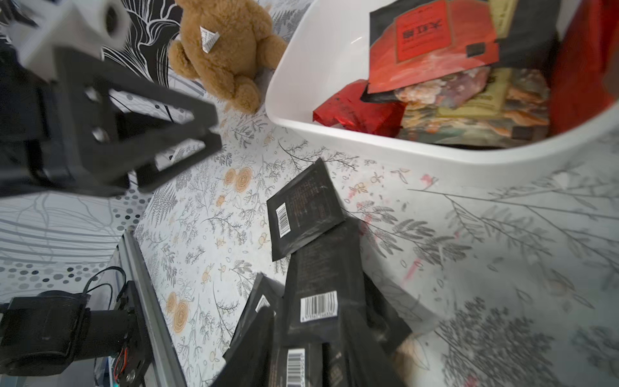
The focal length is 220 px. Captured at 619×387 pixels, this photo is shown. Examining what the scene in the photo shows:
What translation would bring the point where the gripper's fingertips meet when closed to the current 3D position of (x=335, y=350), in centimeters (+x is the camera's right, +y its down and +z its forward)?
(1.9, 4.5, 4.7)

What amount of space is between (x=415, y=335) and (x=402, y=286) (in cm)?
2.8

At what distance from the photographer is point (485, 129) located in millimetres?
137

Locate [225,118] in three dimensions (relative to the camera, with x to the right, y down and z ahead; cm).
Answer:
(-16.5, -14.2, 44.0)

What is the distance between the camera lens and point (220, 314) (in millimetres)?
262

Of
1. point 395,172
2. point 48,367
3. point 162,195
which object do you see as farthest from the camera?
point 162,195

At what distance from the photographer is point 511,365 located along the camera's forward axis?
0.376ft

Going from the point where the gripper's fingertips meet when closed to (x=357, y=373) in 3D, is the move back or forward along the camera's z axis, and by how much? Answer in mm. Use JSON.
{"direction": "back", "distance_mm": 27}

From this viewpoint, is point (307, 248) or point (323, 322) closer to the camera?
point (323, 322)

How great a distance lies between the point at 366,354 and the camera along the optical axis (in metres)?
0.066

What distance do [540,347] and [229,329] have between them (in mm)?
256

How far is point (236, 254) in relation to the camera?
0.919ft

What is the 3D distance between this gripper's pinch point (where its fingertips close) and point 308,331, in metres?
0.077

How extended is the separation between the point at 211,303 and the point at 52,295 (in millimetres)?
239

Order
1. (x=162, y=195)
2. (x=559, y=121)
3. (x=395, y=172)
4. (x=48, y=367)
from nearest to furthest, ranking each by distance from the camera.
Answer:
1. (x=559, y=121)
2. (x=395, y=172)
3. (x=48, y=367)
4. (x=162, y=195)

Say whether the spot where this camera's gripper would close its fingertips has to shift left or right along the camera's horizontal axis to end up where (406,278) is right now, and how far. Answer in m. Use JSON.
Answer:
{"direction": "right", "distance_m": 0.072}

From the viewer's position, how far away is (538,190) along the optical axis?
13.0 cm

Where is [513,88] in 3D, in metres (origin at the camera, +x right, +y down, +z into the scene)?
(0.131, -0.062, 0.137)

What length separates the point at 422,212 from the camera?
165 millimetres

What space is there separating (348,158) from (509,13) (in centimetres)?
14.2

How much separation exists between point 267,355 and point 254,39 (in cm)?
37.5

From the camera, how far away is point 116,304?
42.5 cm

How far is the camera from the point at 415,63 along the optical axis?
15.7 cm

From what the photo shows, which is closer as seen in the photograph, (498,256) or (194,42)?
(498,256)

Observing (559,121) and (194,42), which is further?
(194,42)

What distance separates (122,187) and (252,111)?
9.74 inches

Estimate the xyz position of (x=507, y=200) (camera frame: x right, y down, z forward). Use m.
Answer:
(0.127, 0.004, 0.137)
